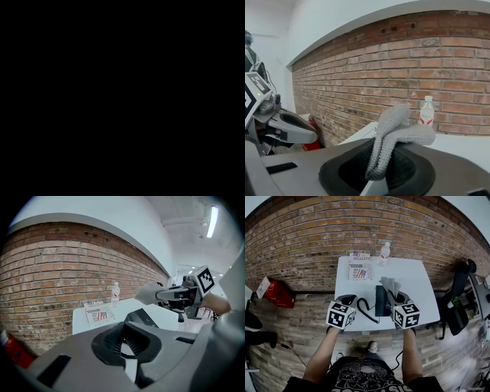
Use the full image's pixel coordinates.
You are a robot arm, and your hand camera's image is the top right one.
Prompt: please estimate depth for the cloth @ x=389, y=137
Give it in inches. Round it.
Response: I'd say 3 in.

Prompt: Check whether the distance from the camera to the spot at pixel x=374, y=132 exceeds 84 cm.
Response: no

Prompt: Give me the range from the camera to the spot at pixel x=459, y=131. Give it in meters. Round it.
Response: Its depth is about 0.35 m.

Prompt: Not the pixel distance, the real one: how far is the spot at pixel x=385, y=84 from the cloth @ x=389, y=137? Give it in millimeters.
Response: About 515 mm apart.

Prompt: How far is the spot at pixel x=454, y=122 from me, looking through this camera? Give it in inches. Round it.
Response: Somewhere near 14 in.

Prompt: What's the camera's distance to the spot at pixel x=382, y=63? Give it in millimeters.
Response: It's roughly 560 mm from the lens.

